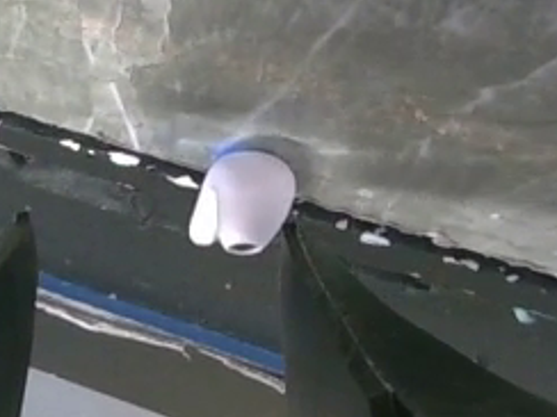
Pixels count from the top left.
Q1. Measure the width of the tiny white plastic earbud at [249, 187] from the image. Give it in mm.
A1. 17 millimeters

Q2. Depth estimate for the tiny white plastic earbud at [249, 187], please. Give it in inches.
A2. 6.3 inches

